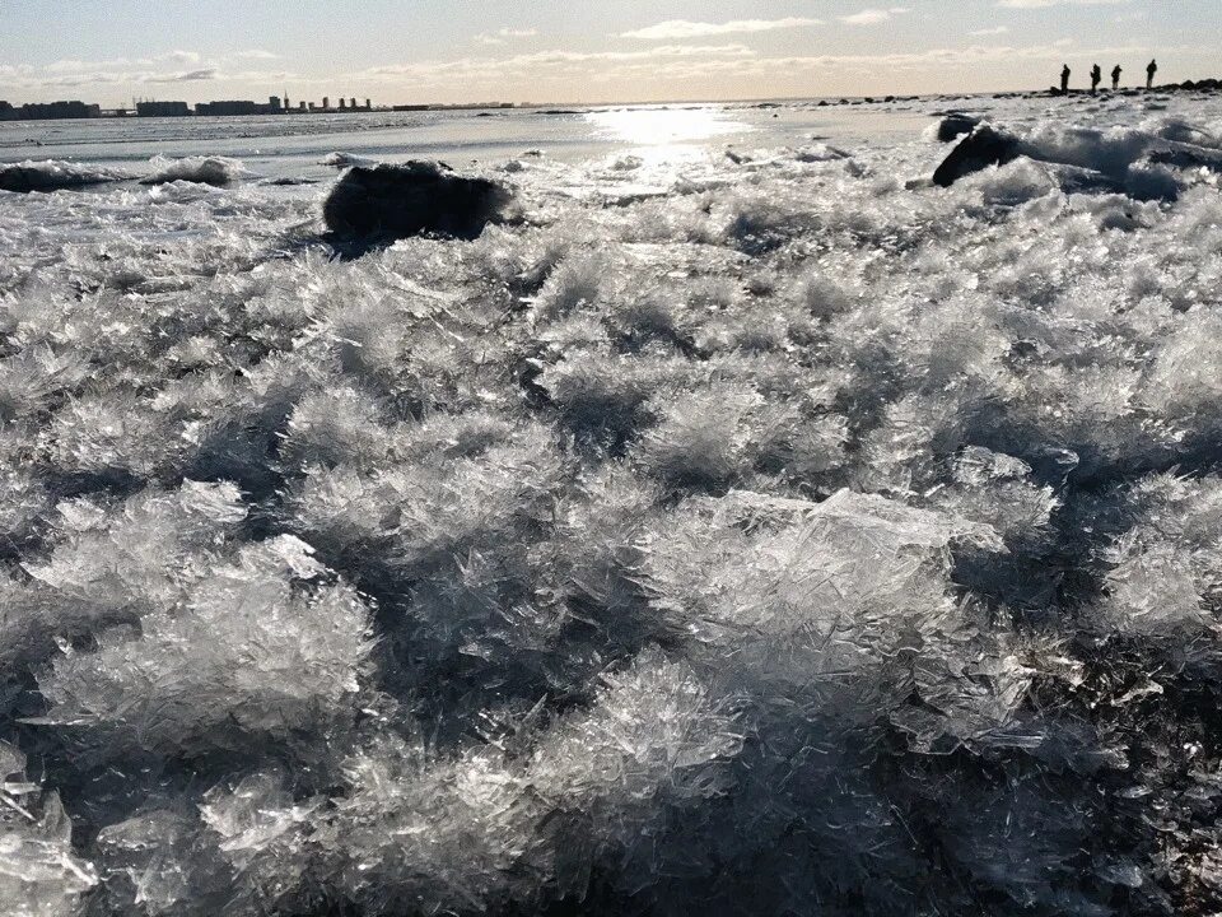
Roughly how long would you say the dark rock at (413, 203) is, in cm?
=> approx. 55.0cm
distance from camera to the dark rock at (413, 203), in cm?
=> approx. 281.8cm
